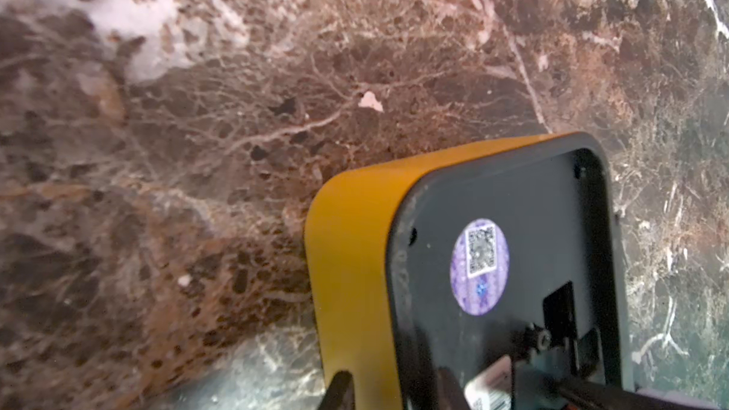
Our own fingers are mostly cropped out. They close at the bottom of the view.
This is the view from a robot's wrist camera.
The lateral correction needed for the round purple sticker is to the right.
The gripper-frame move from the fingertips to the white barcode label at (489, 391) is 2.7 cm right, 1.3 cm down and 0.9 cm forward.
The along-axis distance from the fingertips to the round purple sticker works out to 2.3 cm.
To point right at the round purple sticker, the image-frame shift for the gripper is up.
